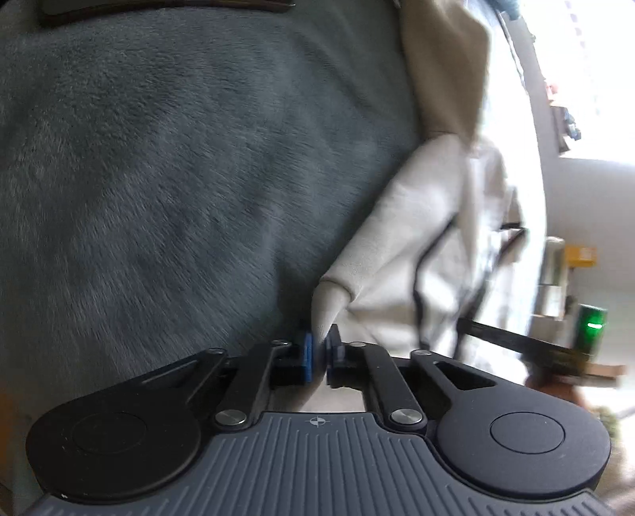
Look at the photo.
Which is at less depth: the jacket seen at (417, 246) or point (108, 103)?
point (108, 103)

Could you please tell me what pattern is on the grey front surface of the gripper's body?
Parallel raised ridges

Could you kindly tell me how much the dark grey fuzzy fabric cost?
I'm sorry, but I can't tell what it cost from a photo.

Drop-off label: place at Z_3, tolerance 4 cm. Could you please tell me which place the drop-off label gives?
The drop-off label gives the place as Z_3.

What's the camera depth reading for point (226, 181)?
134 millimetres

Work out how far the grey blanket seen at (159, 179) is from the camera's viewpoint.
111 millimetres

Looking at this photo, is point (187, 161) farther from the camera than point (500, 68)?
nope

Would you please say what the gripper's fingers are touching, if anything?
The gripper's fingers are at the edge of a cream-coloured piece of fabric.

